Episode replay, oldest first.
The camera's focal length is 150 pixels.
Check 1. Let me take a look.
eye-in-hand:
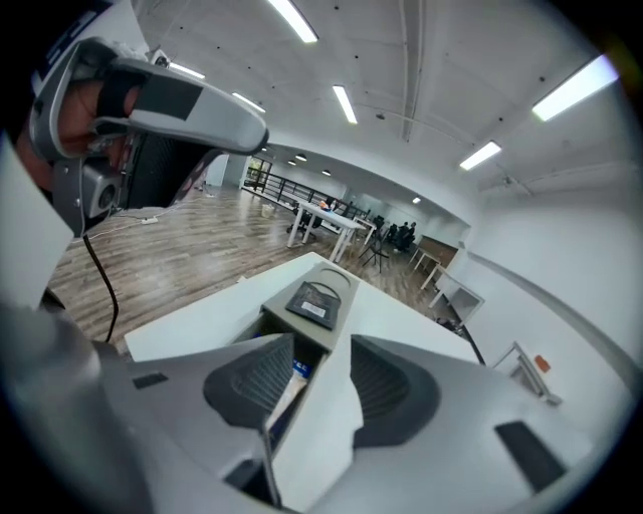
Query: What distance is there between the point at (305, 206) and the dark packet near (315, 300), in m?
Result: ~2.01 m
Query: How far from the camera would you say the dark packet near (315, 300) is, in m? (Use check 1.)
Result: About 0.24 m from the camera.
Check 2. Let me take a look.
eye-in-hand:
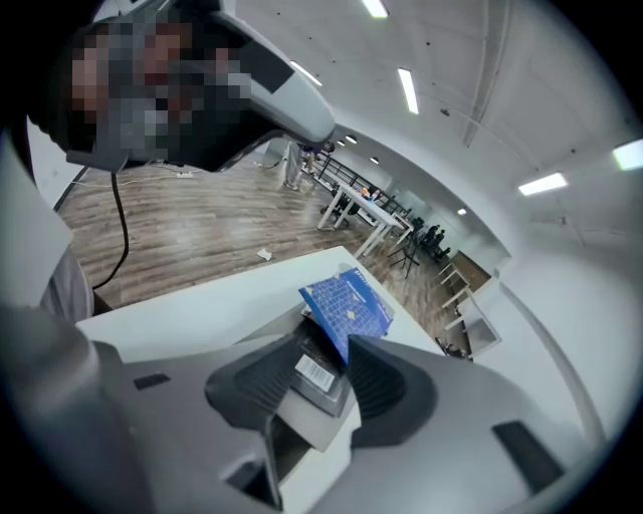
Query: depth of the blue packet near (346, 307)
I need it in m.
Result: 0.15 m.
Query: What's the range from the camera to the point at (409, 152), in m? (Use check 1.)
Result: Looks like 3.21 m.
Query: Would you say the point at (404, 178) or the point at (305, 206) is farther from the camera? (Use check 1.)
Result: The point at (404, 178) is deeper.
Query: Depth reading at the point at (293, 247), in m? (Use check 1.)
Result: The depth is 2.45 m.
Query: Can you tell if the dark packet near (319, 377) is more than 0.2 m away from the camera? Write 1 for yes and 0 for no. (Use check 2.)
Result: 0
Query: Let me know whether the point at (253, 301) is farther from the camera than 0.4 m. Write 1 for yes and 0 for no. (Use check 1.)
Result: 0
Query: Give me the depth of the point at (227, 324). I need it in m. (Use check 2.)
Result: It's 0.16 m away.
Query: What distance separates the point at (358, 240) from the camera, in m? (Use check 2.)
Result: Its depth is about 2.79 m.
